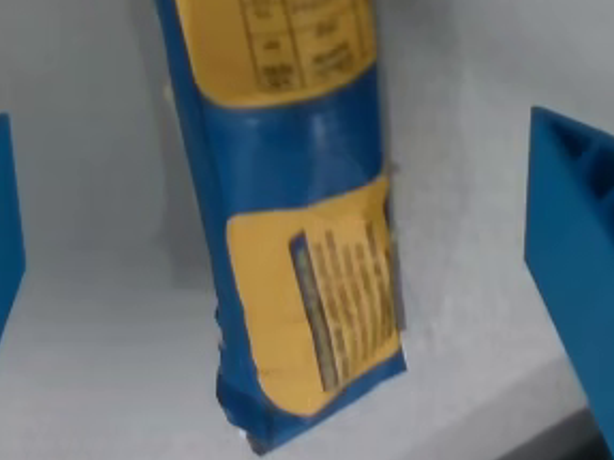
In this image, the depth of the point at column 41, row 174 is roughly 26.4 centimetres.
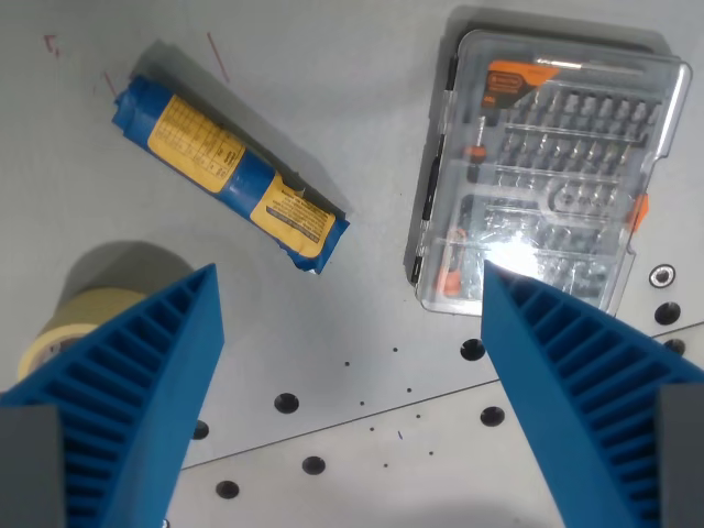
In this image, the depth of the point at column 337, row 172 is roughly 41.4 centimetres.
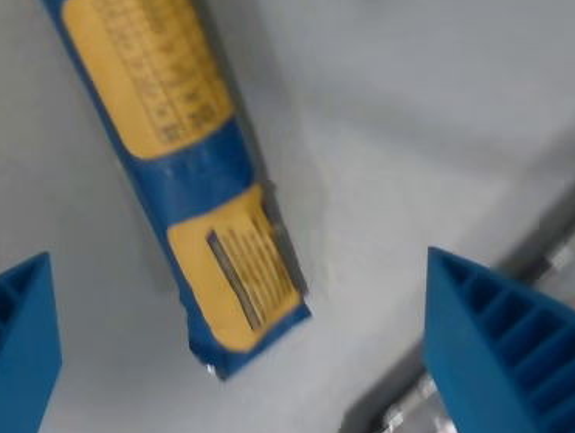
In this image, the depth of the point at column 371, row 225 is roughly 31.1 centimetres.
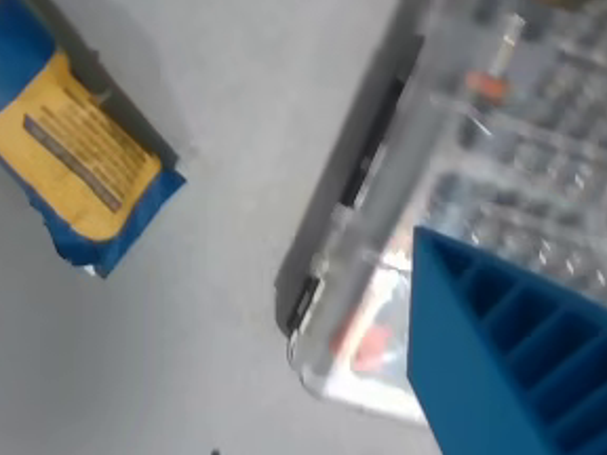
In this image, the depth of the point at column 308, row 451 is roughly 42.9 centimetres.
